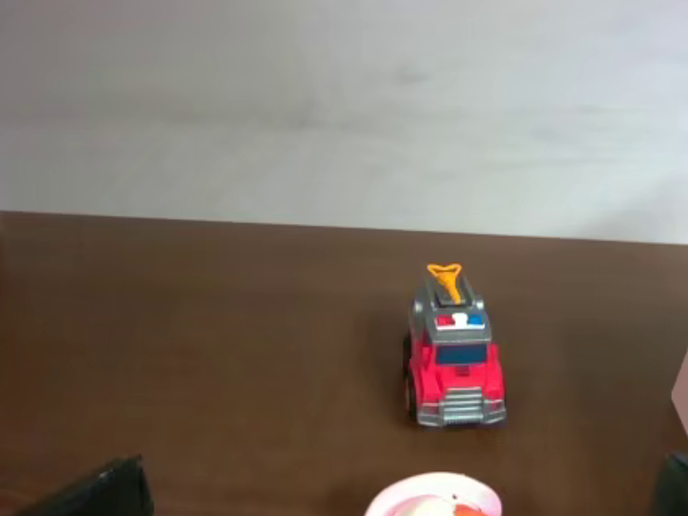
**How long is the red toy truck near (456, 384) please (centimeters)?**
11.1 centimeters

